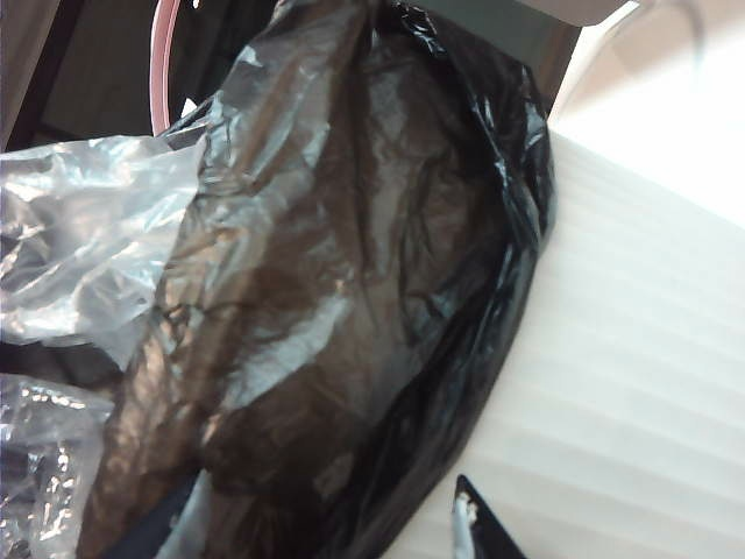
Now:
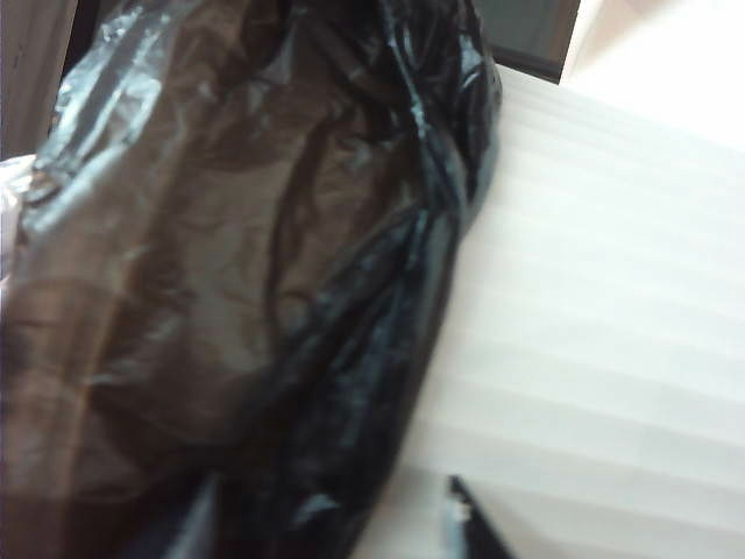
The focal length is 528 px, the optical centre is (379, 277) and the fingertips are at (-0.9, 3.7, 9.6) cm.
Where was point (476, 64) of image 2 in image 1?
[540, 127]
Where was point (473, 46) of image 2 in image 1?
[536, 111]
